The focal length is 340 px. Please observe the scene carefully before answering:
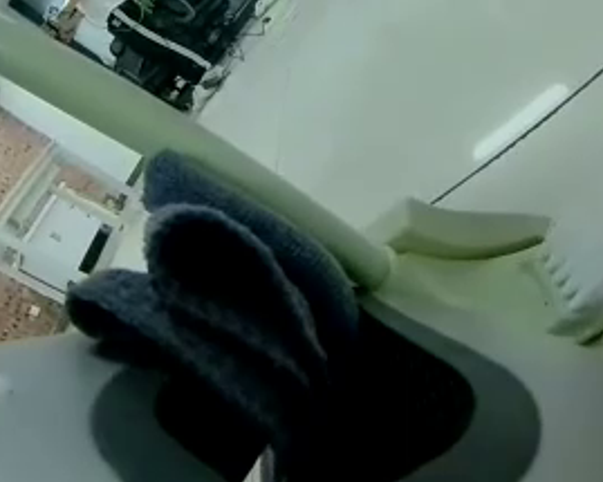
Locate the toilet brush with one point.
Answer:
[36, 66]

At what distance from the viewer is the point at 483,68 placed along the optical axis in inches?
9.90

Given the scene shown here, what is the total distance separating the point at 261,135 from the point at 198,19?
2.075 metres

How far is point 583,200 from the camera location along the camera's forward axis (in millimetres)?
157

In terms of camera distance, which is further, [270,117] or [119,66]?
[119,66]

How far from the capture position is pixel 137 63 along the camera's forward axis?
2870 millimetres

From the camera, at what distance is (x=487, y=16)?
26.1cm

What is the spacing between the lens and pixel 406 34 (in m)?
0.378

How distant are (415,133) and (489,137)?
0.086 meters

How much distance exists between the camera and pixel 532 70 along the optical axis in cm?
20.5

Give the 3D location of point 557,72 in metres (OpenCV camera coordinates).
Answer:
(0.188, -0.110, 0.186)

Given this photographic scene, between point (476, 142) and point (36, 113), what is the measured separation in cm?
512.9

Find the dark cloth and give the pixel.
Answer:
[207,317]

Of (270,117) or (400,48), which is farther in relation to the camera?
(270,117)

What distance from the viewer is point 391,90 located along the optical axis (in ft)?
1.184

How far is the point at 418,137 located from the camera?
296mm

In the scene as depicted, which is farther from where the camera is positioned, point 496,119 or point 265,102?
point 265,102

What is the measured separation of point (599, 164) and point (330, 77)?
46.5 centimetres

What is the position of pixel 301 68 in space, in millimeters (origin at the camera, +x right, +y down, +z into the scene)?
(-4, -380, 685)
